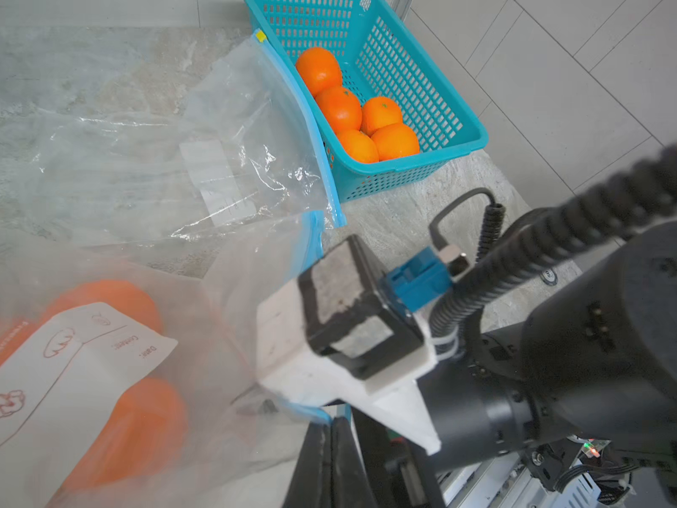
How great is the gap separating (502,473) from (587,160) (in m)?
0.506

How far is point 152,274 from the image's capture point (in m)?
0.285

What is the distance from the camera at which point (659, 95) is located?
1.396ft

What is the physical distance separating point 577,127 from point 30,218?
779mm

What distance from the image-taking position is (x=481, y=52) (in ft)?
1.947

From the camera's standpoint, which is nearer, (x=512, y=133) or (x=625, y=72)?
(x=625, y=72)

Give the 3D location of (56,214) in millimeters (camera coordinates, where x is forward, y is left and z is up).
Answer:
(282, 282, 37)

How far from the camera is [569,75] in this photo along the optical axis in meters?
0.497

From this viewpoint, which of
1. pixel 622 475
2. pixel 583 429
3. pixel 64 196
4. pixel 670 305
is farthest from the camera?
pixel 622 475

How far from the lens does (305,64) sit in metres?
0.418

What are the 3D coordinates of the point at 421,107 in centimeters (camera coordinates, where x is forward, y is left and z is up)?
(47.6, -13.7, 22.6)

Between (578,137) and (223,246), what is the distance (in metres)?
0.617

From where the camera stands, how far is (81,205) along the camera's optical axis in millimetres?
292

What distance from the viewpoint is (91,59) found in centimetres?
37.7

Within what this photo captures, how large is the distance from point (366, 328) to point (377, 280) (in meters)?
0.013

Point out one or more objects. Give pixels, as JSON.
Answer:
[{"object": "clear plastic zip-top bag", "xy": [219, 316]}]

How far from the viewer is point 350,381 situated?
0.086 m

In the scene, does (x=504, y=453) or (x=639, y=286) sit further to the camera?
(x=504, y=453)
